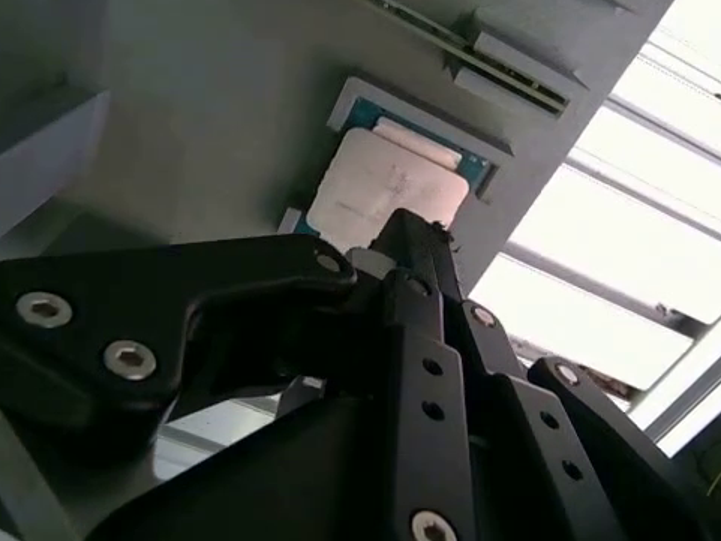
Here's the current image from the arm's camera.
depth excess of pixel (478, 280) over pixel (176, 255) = 12.6 cm
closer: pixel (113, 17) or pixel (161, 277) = pixel (161, 277)
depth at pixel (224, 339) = 9.9 cm
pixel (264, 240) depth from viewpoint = 11.0 cm
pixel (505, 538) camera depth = 7.5 cm
